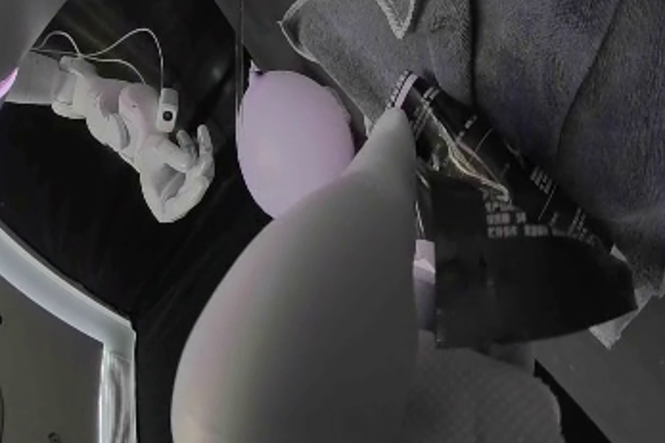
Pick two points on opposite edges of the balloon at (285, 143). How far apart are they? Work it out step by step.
Actual size ≈ 14.7 cm
Edge pixels: (238, 143), (353, 143)
Apparent size = 353 − 238 = 115 px
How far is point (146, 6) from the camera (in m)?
0.885
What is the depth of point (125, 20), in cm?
85.3
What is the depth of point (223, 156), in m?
1.378
